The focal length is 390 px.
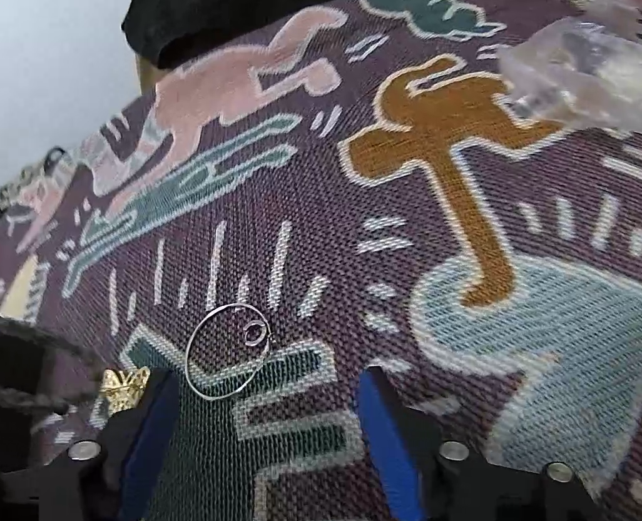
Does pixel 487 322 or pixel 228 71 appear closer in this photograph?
pixel 487 322

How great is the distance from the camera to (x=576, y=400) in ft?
0.36

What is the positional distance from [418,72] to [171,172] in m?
0.21

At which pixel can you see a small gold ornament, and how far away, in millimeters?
[124,387], 186 millimeters

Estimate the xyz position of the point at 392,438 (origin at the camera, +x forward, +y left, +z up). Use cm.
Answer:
(8.6, -1.8, -4.2)

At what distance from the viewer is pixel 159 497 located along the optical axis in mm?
144

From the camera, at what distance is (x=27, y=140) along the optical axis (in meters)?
1.44

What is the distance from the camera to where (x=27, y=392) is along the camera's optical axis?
0.21m

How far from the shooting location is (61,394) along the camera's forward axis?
0.680ft

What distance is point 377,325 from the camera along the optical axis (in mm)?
159

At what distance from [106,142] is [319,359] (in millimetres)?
362

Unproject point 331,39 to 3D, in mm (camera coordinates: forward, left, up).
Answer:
(306, -15, 197)

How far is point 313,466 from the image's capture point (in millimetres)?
134

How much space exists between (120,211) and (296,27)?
9.15 inches

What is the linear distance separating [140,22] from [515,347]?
609mm

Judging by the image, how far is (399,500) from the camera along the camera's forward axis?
0.07 m

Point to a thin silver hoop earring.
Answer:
[226,353]

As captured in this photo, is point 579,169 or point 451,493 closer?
point 451,493

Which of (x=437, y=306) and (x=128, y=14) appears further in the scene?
(x=128, y=14)
